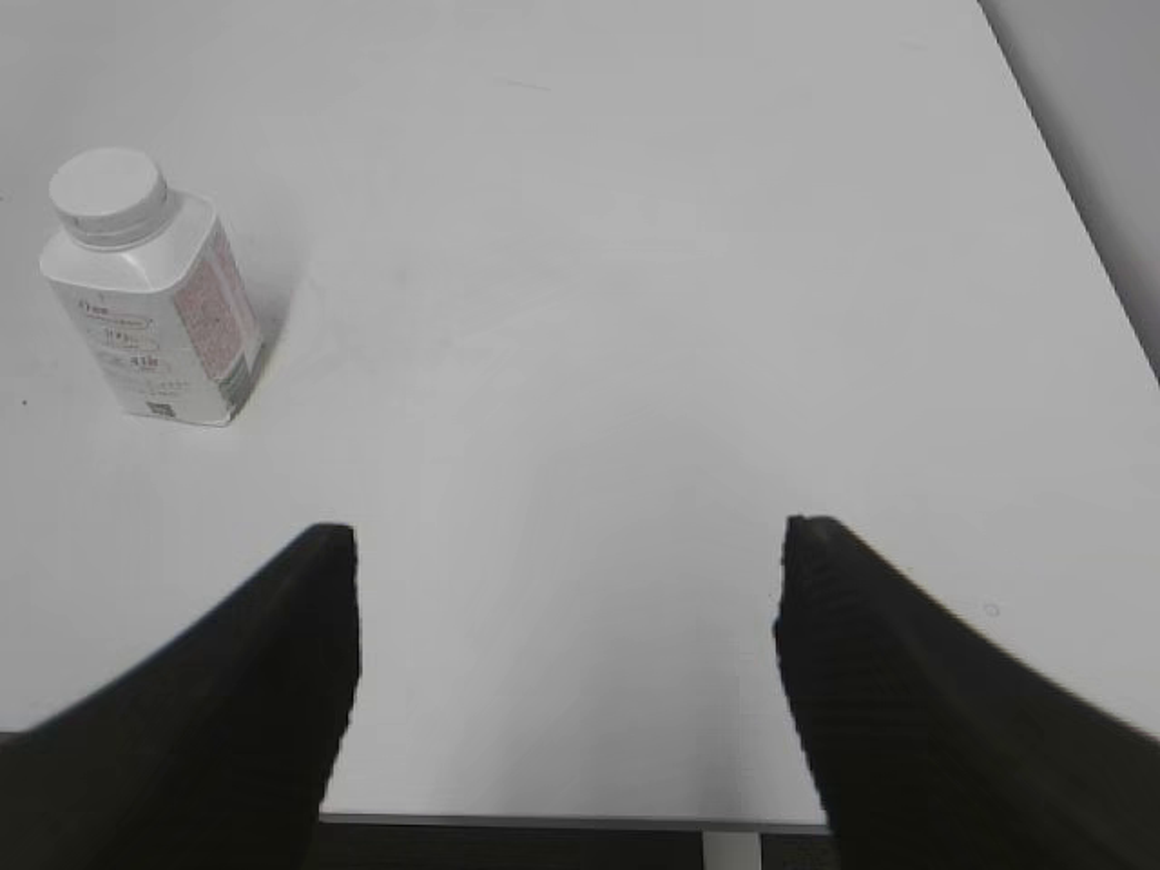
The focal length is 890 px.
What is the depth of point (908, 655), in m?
0.084
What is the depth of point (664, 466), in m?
0.414
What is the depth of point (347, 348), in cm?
44.5
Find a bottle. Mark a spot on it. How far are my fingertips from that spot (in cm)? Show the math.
Where the fingertips would meet: pixel (575, 588), depth ≈ 12.1 cm
Bottle: pixel (169, 327), depth ≈ 36.2 cm
Ahead = object depth - fingertip depth = 36.2 - 12.1 = 24.1 cm
Right of the fingertips ≈ -16.6 cm
Down from the fingertips ≈ -5.6 cm
Straight-line distance = √(ahead² + right² + down²) = √(24.1² + (-16.6)² + (-5.6)²) = 29.8 cm
